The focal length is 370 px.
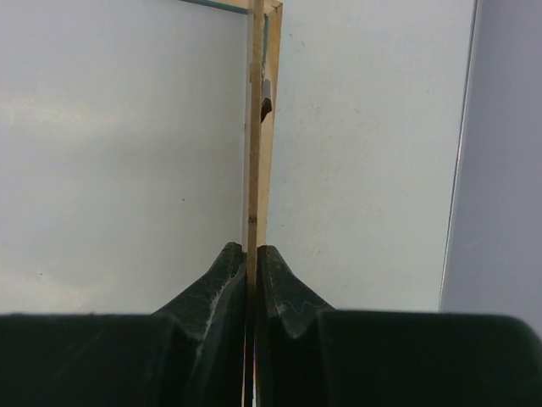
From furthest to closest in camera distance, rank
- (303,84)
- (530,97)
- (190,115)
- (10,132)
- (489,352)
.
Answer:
(530,97), (303,84), (190,115), (10,132), (489,352)

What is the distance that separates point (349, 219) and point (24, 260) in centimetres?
36.6

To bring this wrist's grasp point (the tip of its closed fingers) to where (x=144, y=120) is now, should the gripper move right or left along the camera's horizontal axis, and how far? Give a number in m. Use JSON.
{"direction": "left", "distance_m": 0.117}

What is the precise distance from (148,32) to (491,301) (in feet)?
1.880

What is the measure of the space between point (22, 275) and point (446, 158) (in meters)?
0.543

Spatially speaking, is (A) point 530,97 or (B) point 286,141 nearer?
(B) point 286,141

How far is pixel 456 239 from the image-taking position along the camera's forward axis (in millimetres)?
577

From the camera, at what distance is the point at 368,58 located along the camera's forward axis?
0.456 metres

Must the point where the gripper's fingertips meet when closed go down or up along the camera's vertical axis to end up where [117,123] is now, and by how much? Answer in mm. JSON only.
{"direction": "up", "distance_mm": 96}

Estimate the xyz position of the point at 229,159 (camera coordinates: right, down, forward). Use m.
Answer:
(-0.046, -0.048, 0.403)

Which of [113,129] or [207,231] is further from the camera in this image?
[207,231]

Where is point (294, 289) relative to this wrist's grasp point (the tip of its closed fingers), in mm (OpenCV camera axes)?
(15, 4, -56)

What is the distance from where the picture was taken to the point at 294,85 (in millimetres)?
421

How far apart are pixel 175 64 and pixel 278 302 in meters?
0.338

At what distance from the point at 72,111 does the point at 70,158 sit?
0.142 feet

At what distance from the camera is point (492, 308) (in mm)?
545

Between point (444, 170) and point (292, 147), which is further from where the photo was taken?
point (444, 170)

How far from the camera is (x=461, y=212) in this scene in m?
0.568

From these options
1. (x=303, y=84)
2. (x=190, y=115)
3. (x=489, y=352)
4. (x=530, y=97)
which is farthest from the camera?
(x=530, y=97)

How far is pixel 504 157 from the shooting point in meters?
0.522

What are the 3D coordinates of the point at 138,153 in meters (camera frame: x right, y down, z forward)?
(-0.133, -0.050, 0.363)

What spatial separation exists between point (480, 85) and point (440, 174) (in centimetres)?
14.0

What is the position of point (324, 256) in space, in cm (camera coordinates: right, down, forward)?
(6.9, 6.8, 47.5)

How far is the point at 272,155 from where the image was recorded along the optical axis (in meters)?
0.424

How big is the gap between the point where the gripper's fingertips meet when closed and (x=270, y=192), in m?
0.282

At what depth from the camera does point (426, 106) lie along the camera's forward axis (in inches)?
19.86

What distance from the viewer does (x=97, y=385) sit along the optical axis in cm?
2.9
